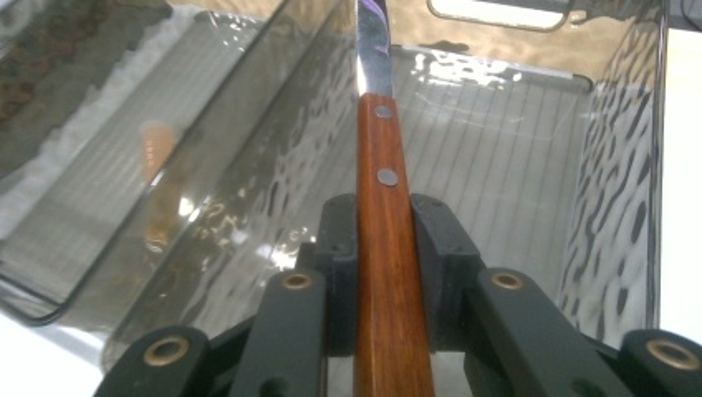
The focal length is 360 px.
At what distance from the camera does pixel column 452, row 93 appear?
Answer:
That's 25.1 cm.
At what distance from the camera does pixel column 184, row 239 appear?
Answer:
That's 13.4 cm.
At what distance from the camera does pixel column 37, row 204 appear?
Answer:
That's 24.6 cm.
